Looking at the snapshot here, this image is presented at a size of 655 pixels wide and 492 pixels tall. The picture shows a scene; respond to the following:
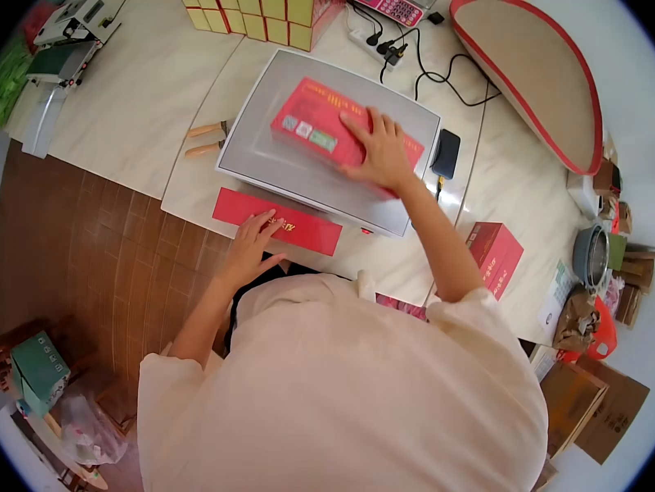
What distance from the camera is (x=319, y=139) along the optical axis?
40.1cm

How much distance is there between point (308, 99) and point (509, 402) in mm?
498

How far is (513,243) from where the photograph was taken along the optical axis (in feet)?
1.867

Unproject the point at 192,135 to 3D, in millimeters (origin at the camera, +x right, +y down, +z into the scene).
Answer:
(-344, -282, 532)

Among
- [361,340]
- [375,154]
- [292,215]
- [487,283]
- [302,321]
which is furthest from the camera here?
[487,283]

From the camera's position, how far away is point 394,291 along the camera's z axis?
2.193 feet

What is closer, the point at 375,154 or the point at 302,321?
the point at 302,321

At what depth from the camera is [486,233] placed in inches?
23.61

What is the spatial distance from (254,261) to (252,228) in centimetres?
6.0

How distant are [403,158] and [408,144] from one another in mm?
75

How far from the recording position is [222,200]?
468 mm

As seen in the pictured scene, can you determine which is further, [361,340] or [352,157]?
[352,157]

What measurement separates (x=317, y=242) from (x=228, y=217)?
0.184 metres

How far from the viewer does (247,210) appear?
0.472 metres

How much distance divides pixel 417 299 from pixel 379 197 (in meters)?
0.363

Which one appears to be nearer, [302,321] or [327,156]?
[302,321]

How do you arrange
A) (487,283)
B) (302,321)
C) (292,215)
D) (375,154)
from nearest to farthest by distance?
(302,321) < (375,154) < (292,215) < (487,283)

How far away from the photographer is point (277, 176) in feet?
1.533

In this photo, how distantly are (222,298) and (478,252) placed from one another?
625 mm

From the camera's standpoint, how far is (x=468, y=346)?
0.223 meters

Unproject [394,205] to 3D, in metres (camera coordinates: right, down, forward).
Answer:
(0.136, -0.083, 0.497)

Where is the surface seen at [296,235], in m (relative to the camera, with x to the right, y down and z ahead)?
(-0.061, -0.021, 0.496)

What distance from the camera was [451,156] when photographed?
62.8cm
